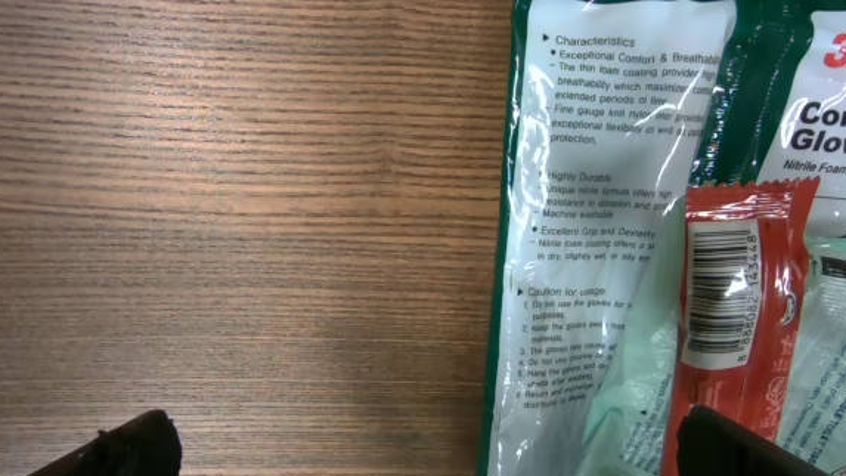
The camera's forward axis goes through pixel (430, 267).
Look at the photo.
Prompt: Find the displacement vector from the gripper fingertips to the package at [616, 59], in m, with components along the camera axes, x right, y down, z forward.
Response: (0.049, -0.087, 0.028)

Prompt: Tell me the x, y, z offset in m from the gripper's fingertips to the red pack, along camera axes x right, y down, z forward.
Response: (0.067, -0.037, 0.003)

